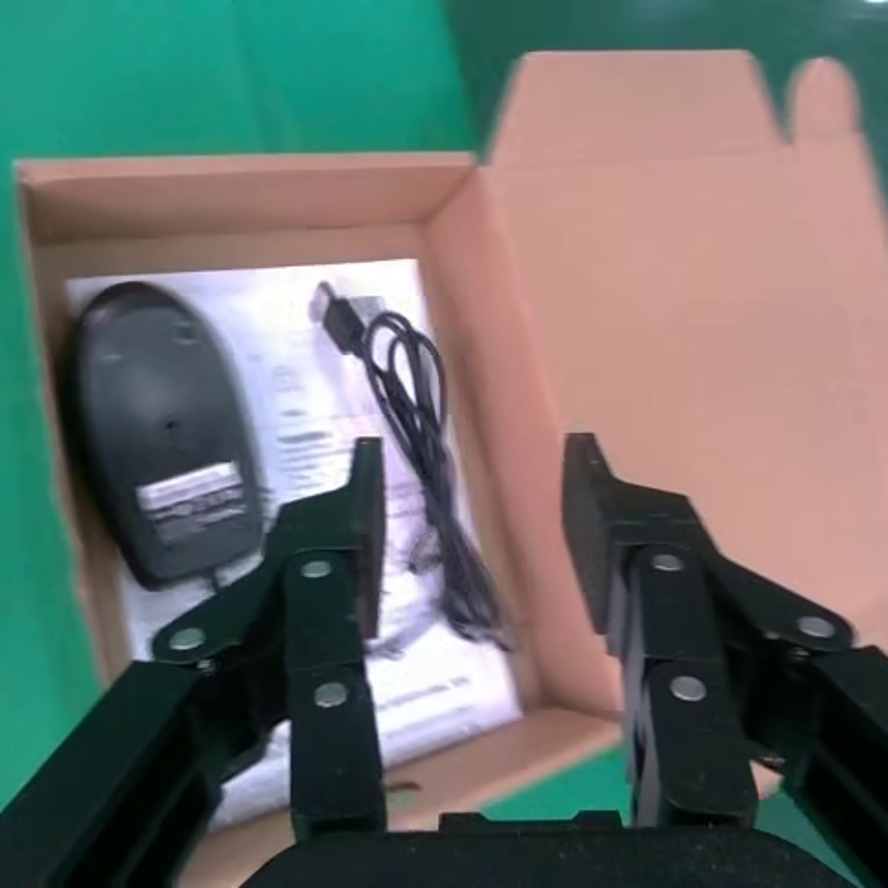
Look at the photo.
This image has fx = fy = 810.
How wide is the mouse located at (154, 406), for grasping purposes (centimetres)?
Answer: 5.9 centimetres
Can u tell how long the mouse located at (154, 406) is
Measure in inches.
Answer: 4.2 inches
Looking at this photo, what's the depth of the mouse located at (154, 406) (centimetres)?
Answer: 28.5 centimetres
